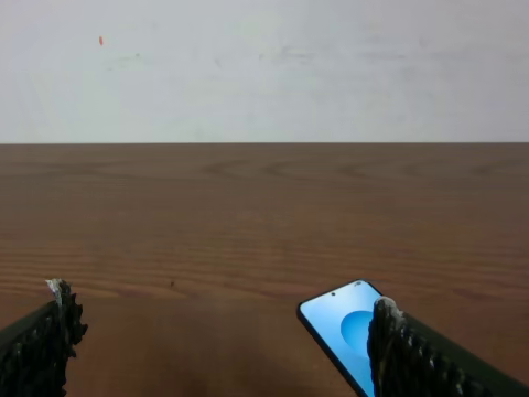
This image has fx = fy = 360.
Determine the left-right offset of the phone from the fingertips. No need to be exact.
4 inches to the right

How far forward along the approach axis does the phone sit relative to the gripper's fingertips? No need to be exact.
6 inches

